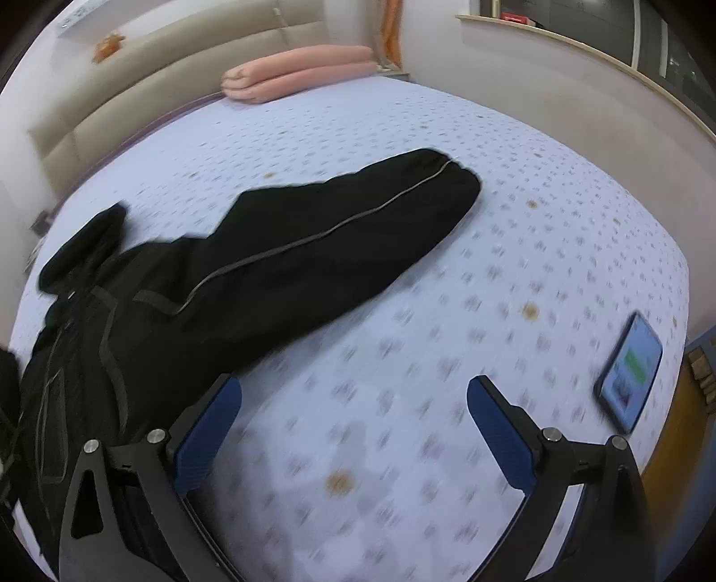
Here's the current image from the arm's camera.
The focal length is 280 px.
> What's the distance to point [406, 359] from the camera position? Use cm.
It's 25.2 cm away.
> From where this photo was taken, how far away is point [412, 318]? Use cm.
Depth: 27.7 cm.
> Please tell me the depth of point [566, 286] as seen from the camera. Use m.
Depth: 0.287 m.
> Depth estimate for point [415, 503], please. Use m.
Depth: 0.176 m.
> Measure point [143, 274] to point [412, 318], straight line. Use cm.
32.7 cm or so.
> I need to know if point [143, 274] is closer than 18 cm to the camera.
No.
